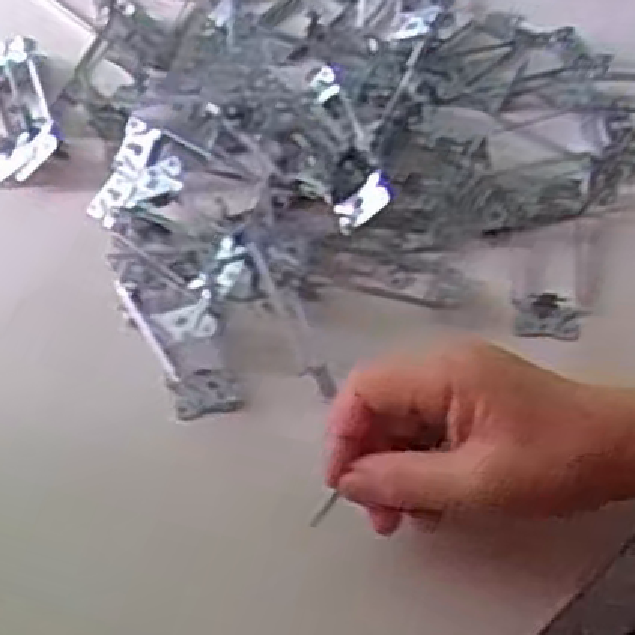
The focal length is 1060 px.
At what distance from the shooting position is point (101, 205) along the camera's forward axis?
0.58m

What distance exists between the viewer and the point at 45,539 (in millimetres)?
585

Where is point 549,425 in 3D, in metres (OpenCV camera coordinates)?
(0.094, 0.045, 0.447)

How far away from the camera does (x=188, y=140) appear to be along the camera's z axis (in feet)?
1.97

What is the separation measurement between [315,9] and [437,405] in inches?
13.34

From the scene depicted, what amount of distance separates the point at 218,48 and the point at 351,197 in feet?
0.47

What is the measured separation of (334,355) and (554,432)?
14.6 cm

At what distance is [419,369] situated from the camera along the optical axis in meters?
0.46

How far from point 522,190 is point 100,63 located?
26.4cm

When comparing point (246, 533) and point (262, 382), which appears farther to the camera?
point (246, 533)

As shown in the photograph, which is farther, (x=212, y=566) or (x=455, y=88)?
(x=455, y=88)

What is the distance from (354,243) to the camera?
597 millimetres

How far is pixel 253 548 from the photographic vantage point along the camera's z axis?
0.61m

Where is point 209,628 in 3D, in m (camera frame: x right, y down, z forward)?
(-0.063, 0.183, 0.610)

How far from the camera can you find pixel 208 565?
60.6 centimetres

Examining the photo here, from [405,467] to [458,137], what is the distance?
23.1 centimetres

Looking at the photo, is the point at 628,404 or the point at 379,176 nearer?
the point at 628,404

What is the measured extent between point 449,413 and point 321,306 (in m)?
0.14

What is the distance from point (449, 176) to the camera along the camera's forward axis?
0.61 m

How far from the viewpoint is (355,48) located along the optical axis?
2.207 ft

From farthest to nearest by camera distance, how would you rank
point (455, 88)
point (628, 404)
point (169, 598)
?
1. point (455, 88)
2. point (169, 598)
3. point (628, 404)

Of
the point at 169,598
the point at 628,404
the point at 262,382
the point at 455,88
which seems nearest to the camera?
the point at 628,404

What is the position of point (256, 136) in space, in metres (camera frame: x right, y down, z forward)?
(-0.035, -0.100, 0.595)
